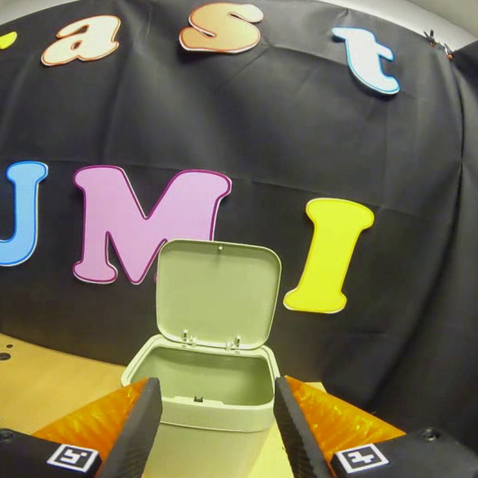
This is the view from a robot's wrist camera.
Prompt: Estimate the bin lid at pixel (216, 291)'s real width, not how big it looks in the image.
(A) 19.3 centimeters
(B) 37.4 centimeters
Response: (A) 19.3 centimeters

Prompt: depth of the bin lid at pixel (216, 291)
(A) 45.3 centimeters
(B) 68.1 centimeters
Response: (A) 45.3 centimeters

